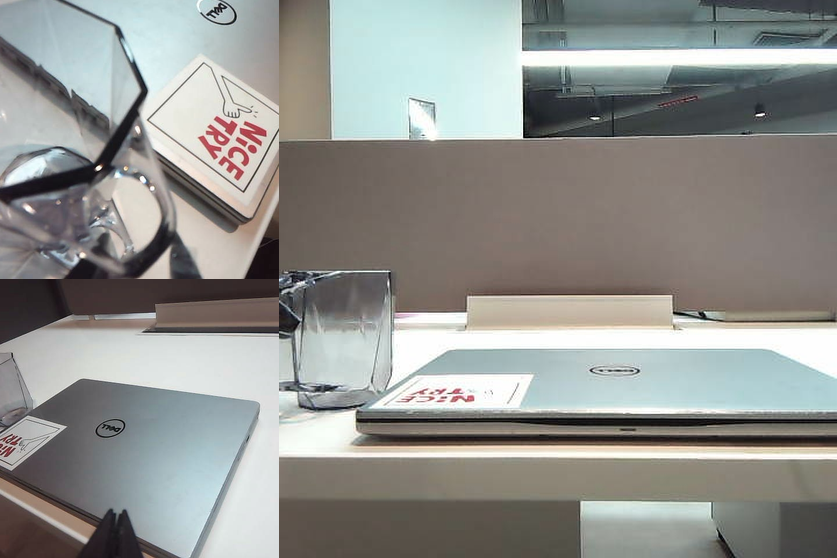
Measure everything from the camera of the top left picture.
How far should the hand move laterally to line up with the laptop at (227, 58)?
Right 5.6 centimetres.
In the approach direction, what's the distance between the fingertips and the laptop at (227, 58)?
17.3 centimetres.
